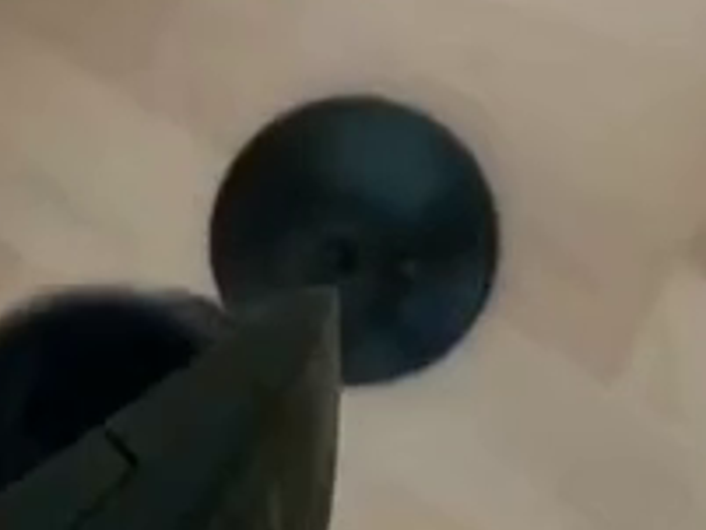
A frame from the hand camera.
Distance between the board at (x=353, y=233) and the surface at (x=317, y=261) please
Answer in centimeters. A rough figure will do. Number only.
1
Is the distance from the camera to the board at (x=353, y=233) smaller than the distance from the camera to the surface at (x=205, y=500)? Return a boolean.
false
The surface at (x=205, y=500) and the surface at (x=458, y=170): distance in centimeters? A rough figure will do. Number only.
21
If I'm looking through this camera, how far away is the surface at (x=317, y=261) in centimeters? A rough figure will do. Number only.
28
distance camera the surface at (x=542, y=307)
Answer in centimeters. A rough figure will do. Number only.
28
